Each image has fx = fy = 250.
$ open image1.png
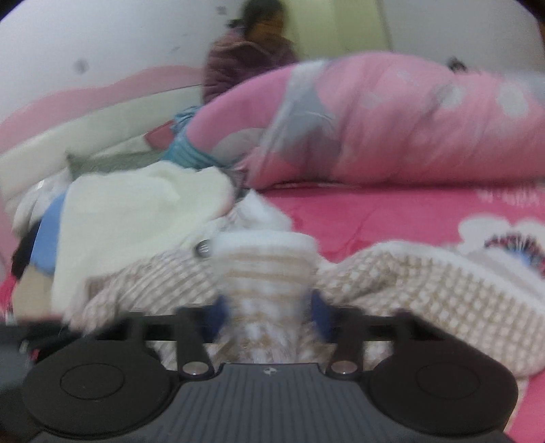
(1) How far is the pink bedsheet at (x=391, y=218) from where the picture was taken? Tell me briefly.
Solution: Somewhere near 37.6cm.
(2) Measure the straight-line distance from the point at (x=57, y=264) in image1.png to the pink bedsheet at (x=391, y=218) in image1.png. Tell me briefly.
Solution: They're about 55.6cm apart.
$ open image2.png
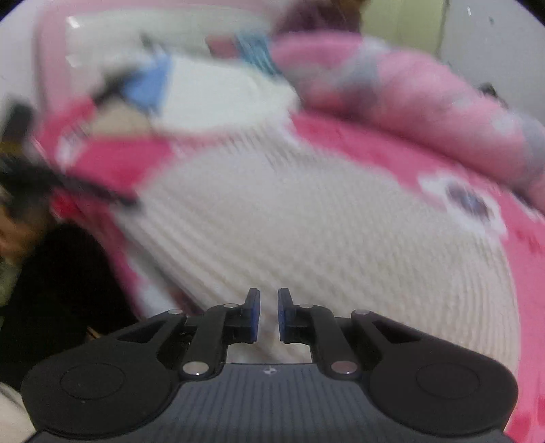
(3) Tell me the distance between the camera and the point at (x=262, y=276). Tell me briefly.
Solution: About 19.4cm.
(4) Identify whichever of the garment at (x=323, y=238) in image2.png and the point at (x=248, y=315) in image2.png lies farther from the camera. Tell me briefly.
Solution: The garment at (x=323, y=238) in image2.png lies farther out.
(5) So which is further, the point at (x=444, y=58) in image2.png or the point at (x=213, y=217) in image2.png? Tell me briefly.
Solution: The more distant is the point at (x=444, y=58) in image2.png.
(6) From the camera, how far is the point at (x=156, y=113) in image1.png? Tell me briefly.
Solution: Around 106.7cm.
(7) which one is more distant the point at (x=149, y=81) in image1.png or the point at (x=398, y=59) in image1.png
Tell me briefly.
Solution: the point at (x=149, y=81) in image1.png
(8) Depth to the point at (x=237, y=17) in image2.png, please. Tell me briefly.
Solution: Close to 103.1cm.
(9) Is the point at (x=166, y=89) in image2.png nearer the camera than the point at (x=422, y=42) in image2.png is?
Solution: Yes.
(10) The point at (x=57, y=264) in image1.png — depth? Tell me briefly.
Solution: Its depth is about 31.2cm.
